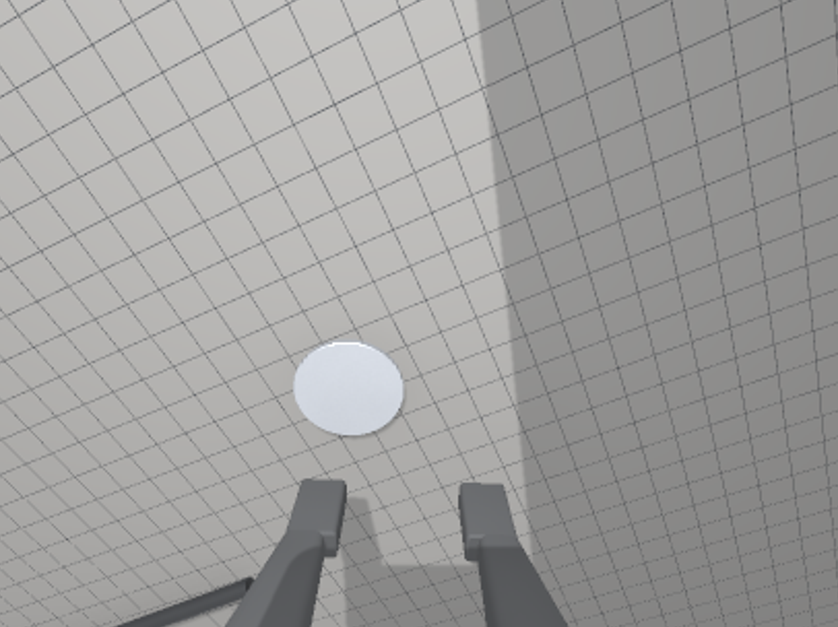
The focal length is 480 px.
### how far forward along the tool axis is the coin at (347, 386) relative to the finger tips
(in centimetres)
~1.1 centimetres

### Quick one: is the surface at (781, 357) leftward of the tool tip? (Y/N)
N

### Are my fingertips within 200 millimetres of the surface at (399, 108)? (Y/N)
Y

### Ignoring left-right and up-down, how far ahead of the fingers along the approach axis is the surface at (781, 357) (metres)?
~0.014 metres

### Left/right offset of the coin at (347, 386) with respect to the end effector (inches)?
0.5 inches left

